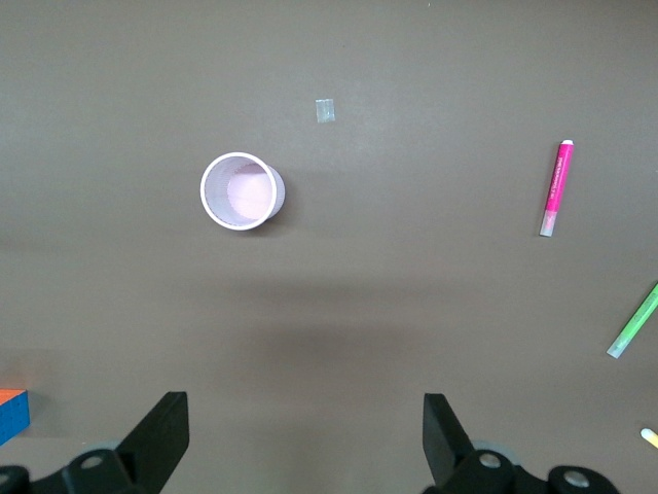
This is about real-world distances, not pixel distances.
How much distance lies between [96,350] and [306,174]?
0.418 metres

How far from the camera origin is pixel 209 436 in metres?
0.626

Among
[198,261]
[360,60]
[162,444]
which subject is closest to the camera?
[162,444]

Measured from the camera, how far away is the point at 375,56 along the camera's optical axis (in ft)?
1.684

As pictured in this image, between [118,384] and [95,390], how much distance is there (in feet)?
0.132

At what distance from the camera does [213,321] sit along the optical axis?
58.8cm

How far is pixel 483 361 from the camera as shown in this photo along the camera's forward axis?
58.7 centimetres

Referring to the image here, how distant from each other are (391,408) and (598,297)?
34.1cm

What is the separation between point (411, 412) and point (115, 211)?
1.721 ft

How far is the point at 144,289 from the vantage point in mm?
582

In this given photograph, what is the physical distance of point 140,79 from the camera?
528mm

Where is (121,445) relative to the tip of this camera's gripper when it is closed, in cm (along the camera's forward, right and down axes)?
(-4.8, -5.2, -0.5)

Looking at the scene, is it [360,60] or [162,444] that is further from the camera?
[360,60]

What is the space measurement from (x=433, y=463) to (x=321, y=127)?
0.466 metres

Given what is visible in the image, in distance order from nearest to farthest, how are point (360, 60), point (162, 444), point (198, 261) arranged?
point (162, 444) < point (360, 60) < point (198, 261)

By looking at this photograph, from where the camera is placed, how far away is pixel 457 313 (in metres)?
0.575

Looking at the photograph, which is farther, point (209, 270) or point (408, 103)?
point (209, 270)

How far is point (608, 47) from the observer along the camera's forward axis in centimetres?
50.5

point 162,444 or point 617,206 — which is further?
point 617,206

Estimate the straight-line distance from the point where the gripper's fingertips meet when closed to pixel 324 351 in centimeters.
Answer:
43.6

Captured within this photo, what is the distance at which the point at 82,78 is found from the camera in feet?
1.742

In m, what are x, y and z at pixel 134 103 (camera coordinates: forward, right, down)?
(0.534, -0.268, -0.200)

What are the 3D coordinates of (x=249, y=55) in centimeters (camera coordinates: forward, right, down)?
(51.7, -10.8, -25.6)

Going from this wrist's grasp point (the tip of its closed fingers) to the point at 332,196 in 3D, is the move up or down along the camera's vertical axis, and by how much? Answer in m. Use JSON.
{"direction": "up", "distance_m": 0.138}

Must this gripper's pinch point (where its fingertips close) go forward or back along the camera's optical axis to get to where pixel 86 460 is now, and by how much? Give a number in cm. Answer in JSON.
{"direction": "back", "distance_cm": 6.1}

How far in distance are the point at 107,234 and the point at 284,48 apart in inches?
14.04

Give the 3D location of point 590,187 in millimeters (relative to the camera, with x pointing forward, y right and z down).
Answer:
(537, 351, -86)
